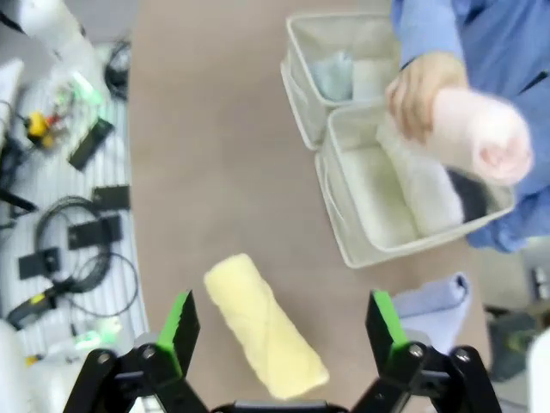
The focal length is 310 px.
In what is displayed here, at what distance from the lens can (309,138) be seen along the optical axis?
1.812ft

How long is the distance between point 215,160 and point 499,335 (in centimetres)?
122.1

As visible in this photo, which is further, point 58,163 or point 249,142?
point 58,163

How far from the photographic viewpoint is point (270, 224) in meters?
0.522

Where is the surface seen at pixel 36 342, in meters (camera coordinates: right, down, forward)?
(-0.589, 0.317, 0.559)

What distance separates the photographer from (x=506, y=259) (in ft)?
4.770

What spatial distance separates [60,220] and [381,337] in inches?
31.28

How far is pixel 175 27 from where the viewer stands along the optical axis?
25.87 inches

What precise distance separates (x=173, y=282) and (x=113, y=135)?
0.474 meters

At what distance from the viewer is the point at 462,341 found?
1.553 ft

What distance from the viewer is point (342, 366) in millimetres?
460

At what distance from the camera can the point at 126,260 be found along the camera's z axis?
2.089 ft

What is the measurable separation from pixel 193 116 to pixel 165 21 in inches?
13.29

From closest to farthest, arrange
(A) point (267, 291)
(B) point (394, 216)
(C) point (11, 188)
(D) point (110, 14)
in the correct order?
(A) point (267, 291) → (B) point (394, 216) → (C) point (11, 188) → (D) point (110, 14)

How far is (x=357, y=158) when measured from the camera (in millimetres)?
557

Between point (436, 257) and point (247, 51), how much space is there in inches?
22.88

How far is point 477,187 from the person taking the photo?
0.473 meters

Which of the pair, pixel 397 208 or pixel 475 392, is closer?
pixel 475 392

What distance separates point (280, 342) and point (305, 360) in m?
0.045

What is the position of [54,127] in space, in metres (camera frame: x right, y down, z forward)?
(-0.627, -0.242, 0.706)

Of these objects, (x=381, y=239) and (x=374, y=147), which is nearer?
(x=381, y=239)

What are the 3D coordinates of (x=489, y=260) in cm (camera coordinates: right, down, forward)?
(119.7, 26.3, 145.0)

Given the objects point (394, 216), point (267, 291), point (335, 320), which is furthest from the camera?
point (394, 216)
